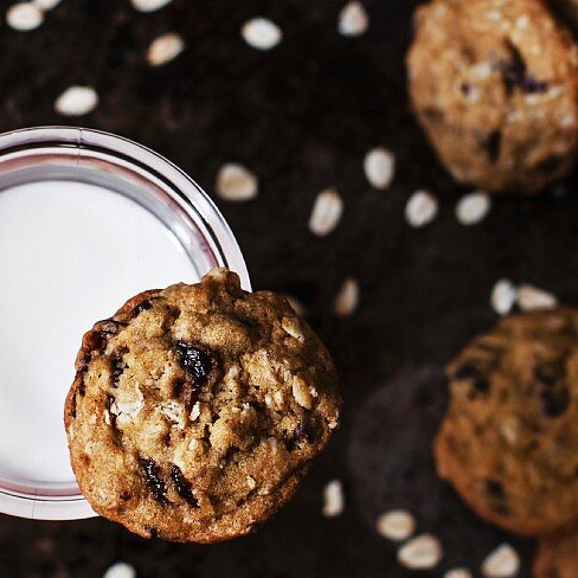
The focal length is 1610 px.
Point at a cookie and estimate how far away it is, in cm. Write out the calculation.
Pixel: (199, 409)
Endpoints: (82, 492), (309, 327)
Span in the image = √((309 − 82)² + (492 − 327)²) = 281 px
Real span ≈ 5.4 cm
Distance from the camera = focal length × real span / span in the image = 1610 × 5.4 / 281 = 30.9 cm
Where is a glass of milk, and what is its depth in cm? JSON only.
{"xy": [17, 299], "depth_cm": 33.0}
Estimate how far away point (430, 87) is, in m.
0.392
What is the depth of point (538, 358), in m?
0.397
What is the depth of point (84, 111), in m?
0.410
